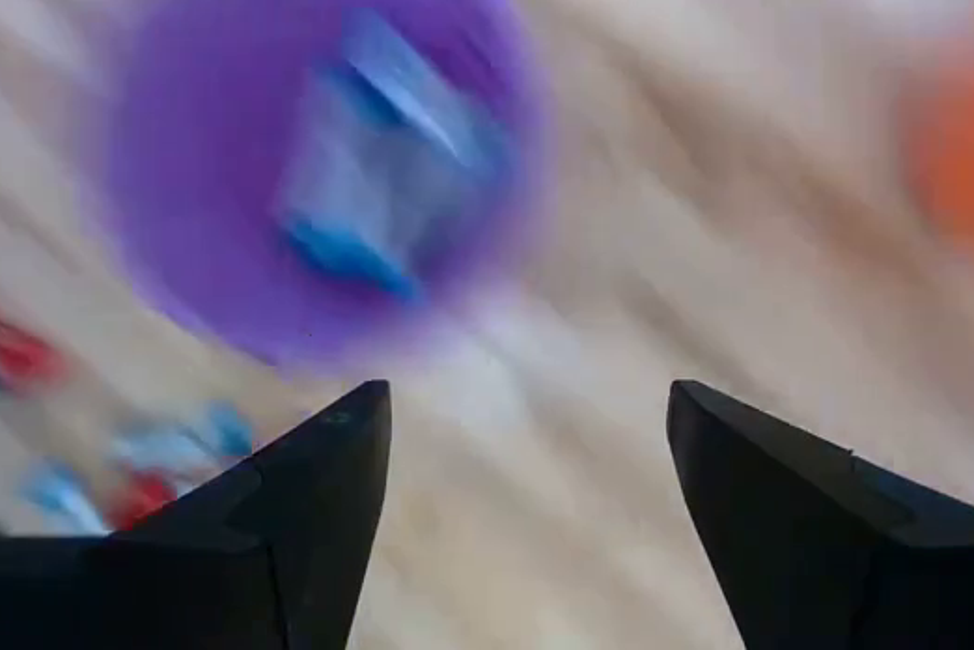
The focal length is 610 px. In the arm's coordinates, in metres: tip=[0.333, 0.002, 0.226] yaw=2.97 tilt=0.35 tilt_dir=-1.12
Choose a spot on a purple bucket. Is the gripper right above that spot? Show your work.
Purple bucket: pixel (232, 43)
Where the gripper would land: (597, 311)
Gap right in the picture ≈ -0.163 m
Gap up in the picture ≈ 0.126 m
Picture right, in the arm's axes = (cos(yaw), sin(yaw)) = (cos(2.97), sin(2.97)) = (-0.985, 0.171)
Picture up, in the arm's axes = (-sin(yaw), cos(yaw)) = (-0.171, -0.985)
Move = gap right · picture right + gap up · picture up = -0.163 · (-0.985, 0.171) + 0.126 · (-0.171, -0.985) = (0.139, -0.152) m
Target = tip + move = (0.333, 0.002) + (0.139, -0.152) = (0.472, -0.150) m
Distance to move = √(0.139² + (-0.152)²) = 0.206 m
Lined up (within 0.02 m)? 0.206 ≥ 0.02, so no
